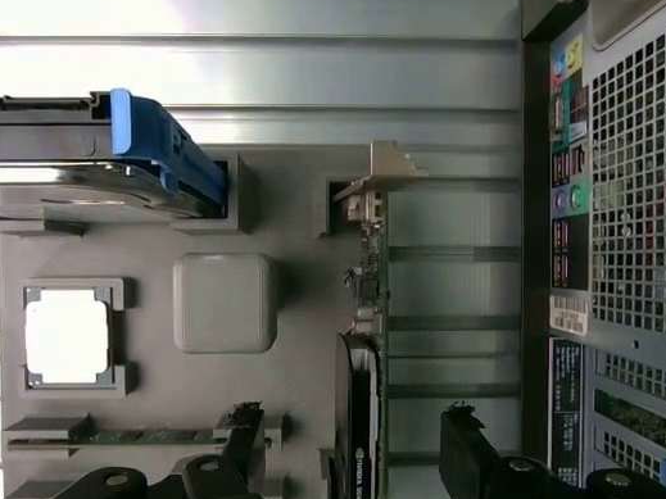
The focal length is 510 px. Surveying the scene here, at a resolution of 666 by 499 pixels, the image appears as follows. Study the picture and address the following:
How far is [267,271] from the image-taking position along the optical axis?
14.3 cm

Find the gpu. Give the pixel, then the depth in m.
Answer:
(361, 408), 0.205 m

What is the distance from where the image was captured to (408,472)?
28.5 centimetres

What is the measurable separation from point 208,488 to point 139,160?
88mm

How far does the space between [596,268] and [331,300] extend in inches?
5.21

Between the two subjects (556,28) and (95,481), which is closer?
(95,481)

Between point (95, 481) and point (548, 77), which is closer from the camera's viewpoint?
point (95, 481)

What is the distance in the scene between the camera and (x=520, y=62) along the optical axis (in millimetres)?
281

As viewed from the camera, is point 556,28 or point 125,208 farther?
point 556,28

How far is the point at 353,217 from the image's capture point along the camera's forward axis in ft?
0.749

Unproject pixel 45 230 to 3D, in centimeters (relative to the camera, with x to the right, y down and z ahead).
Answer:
(-13.7, -0.9, 23.7)

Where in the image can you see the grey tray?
(300,384)

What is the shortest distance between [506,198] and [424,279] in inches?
2.55

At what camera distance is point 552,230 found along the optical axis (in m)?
0.272

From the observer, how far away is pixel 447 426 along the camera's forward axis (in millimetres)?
136

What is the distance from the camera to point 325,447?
0.279 m

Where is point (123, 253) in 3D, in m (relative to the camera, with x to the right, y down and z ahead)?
(-0.116, 0.002, 0.277)

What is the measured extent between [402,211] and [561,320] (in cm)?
10.2

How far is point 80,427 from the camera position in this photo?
0.262 m
